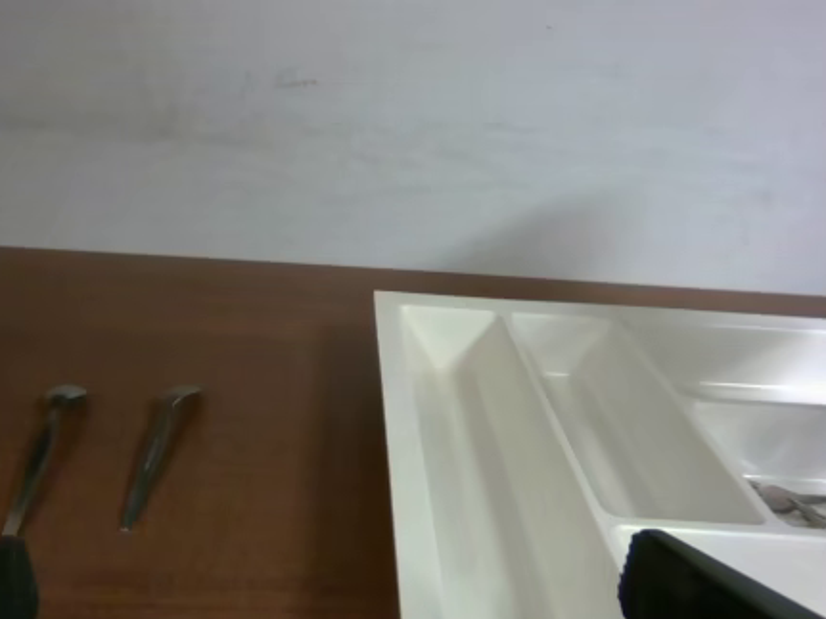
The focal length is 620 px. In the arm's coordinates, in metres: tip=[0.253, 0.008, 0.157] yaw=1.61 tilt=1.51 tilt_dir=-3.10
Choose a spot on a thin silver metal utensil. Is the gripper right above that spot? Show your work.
Thin silver metal utensil: at (181, 395)
Going straight down, the gripper lands: below the picture
Gap right in the picture ≈ -0.092 m
Gap up in the picture ≈ 0.279 m
Picture right, in the arm's axes = (cos(yaw), sin(yaw)) = (cos(1.61), sin(1.61)) = (-0.039, 0.999)
Picture up, in the arm's axes = (-sin(yaw), cos(yaw)) = (-0.999, -0.039)
Move = gap right * picture right + gap up * picture up = -0.092 * (-0.039, 0.999) + 0.279 * (-0.999, -0.039) = (-0.275, -0.103) m
New position = tip + move = (0.253, 0.008) + (-0.275, -0.103) = (-0.022, -0.095) m
Length of the move = sqrt((-0.275)^2 + (-0.103)^2) = 0.294 m
Lined up (within 0.02 m)? 0.294 >= 0.02, so no
